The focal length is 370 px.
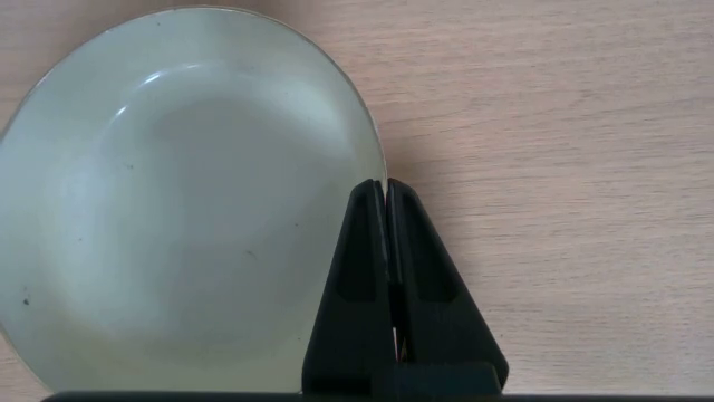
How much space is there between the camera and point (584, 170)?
0.164 metres

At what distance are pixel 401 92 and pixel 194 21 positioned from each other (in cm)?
9.6

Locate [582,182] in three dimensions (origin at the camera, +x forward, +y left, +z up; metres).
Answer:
(0.163, -0.102, 0.009)

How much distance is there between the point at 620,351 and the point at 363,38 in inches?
7.17

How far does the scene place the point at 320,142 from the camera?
0.154m

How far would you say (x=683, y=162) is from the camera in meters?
0.160

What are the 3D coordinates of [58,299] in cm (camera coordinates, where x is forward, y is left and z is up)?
(15.0, 12.4, -4.0)

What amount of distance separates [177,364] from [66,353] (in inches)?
1.64

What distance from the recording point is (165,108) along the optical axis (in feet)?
0.536

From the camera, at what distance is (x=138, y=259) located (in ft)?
0.529

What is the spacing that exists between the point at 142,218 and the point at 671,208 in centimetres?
23.3

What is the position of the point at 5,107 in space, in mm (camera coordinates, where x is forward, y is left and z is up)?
(198, 193, 52)

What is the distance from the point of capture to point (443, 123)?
0.175 metres

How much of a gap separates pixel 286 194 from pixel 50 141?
10.4cm

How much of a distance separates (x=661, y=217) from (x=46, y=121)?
0.873 ft

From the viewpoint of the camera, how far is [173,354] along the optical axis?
155 mm

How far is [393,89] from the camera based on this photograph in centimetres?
18.0

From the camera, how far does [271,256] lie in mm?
158
